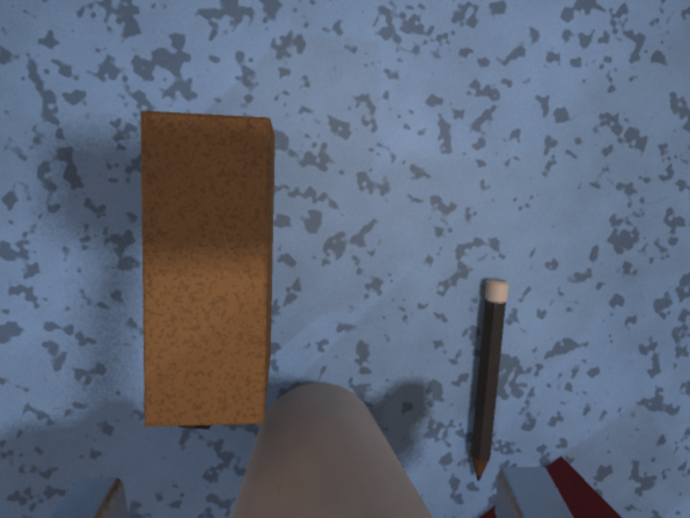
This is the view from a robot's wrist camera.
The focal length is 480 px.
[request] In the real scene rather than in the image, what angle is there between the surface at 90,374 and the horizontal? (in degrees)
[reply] about 0°
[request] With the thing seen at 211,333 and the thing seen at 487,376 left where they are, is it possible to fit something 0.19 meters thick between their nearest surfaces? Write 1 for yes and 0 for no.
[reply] 0
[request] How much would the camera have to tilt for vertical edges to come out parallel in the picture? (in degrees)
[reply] about 78°
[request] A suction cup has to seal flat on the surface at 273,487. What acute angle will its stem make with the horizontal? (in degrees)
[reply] about 6°
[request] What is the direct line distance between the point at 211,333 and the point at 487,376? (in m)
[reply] about 0.12 meters
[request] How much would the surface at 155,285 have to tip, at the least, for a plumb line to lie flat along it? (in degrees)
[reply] about 90°
